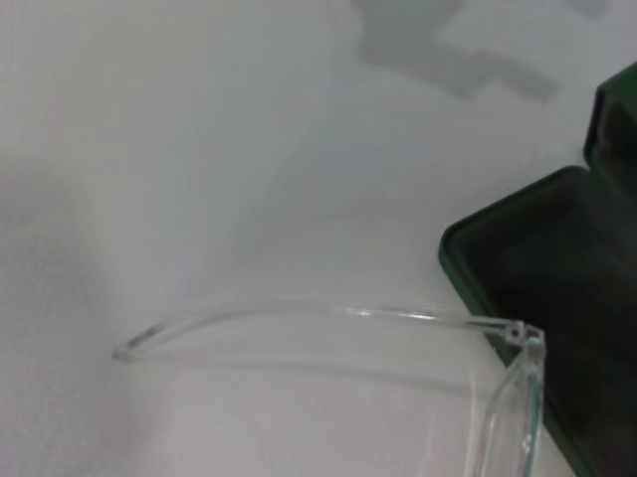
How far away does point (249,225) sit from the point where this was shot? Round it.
About 21 cm from the camera.
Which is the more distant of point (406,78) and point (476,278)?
It's point (406,78).
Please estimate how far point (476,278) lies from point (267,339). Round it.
About 7 cm.
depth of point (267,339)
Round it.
Its depth is about 20 cm.
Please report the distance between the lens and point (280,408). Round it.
Point (280,408) sits about 19 cm away.
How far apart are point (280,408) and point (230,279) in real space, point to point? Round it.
Estimated: 5 cm.
